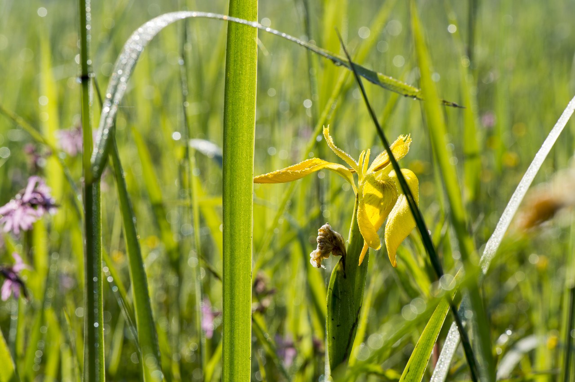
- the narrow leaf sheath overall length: 9.8 cm
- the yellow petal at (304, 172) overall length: 5.2 cm
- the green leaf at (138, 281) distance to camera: 41.7 cm
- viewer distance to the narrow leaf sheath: 42.1 cm
